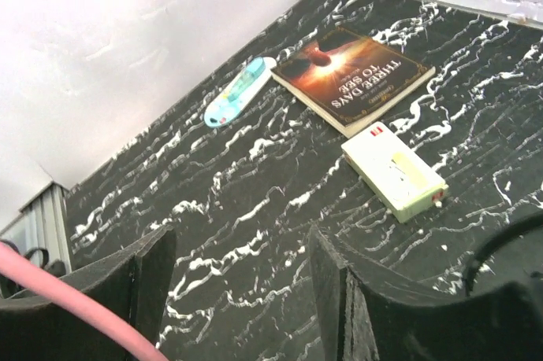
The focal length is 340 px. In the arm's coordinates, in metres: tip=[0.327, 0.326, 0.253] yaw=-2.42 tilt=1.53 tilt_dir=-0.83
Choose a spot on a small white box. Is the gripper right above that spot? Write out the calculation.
Small white box: at (409, 186)
Where the gripper would land: (353, 346)
Offset right in the image ≈ 0.089 m
Offset up in the image ≈ 0.133 m
Image right, in the arm's axes = (cos(yaw), sin(yaw)) = (cos(-2.42), sin(-2.42)) = (-0.751, -0.661)
Image up, in the arm's axes = (-sin(yaw), cos(yaw)) = (0.661, -0.751)
Move = offset right × image right + offset up × image up = 0.089 × (-0.751, -0.661) + 0.133 × (0.661, -0.751) = (0.021, -0.159) m
Goal = tip + move = (0.327, 0.326) + (0.021, -0.159) = (0.348, 0.167) m
Distance to move = √(0.021² + (-0.159)²) = 0.160 m
Lined up (within 0.02 m)? 0.160 ≥ 0.02, so no
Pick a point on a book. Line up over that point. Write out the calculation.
Book: at (347, 75)
Where the gripper would land: (353, 346)
Offset right in the image ≈ 0.063 m
Offset up in the image ≈ 0.361 m
Image right, in the arm's axes = (cos(yaw), sin(yaw)) = (cos(-2.42), sin(-2.42)) = (-0.751, -0.661)
Image up, in the arm's axes = (-sin(yaw), cos(yaw)) = (0.661, -0.751)
Move = offset right × image right + offset up × image up = 0.063 × (-0.751, -0.661) + 0.361 × (0.661, -0.751) = (0.191, -0.313) m
Goal = tip + move = (0.327, 0.326) + (0.191, -0.313) = (0.518, 0.013) m
Distance to move = √(0.191² + (-0.313)²) = 0.367 m
Lined up to begin with (within 0.02 m)? 0.367 ≥ 0.02, so no
